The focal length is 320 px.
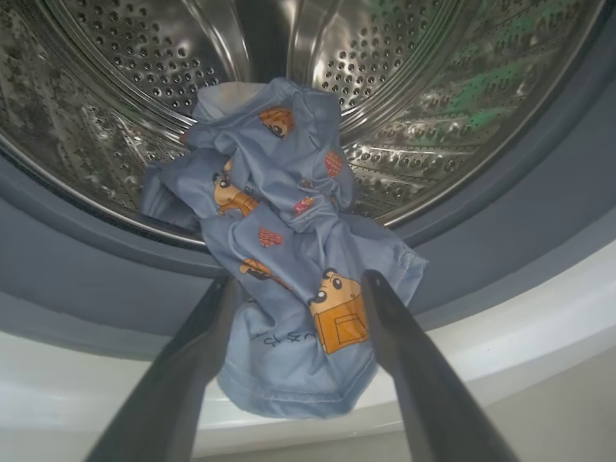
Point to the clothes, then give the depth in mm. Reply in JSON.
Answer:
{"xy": [281, 212], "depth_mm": 230}

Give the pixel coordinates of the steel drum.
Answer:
(120, 77)

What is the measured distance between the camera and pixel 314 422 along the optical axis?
0.246 meters

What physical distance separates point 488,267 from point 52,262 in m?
0.224

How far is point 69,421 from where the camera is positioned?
0.184 meters

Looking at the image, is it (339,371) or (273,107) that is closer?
(339,371)

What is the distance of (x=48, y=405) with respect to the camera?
17.7cm

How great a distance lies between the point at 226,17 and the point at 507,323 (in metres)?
0.393

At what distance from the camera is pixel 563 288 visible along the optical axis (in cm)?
17.6

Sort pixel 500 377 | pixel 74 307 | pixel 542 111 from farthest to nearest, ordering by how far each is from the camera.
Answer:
pixel 500 377, pixel 542 111, pixel 74 307

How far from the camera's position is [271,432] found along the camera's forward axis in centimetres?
23.9

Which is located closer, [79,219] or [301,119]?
[79,219]

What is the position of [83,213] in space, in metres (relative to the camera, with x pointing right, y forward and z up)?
(-0.131, 0.178, 0.010)

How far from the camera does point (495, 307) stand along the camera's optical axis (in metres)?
0.183

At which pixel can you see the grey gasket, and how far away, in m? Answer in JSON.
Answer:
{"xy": [25, 256], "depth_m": 0.134}

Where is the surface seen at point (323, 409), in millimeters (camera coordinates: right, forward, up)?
(8, 167, -95)

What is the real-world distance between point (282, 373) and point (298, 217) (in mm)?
103

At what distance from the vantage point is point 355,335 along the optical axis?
0.178 meters

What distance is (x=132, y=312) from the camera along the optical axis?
0.157 meters

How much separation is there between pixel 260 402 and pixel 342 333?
5.6 centimetres
